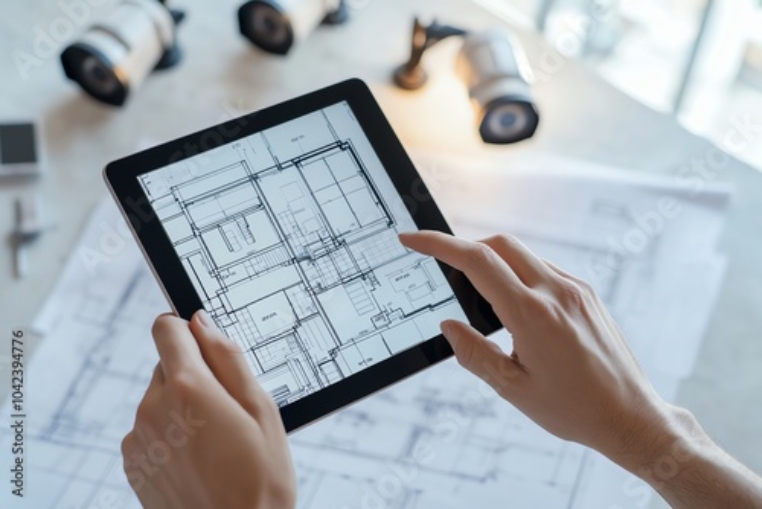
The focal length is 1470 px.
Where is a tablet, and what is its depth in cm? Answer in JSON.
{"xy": [302, 247], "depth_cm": 93.3}
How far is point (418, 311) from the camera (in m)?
0.93
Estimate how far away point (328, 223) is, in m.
0.94
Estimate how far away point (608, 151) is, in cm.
114.5
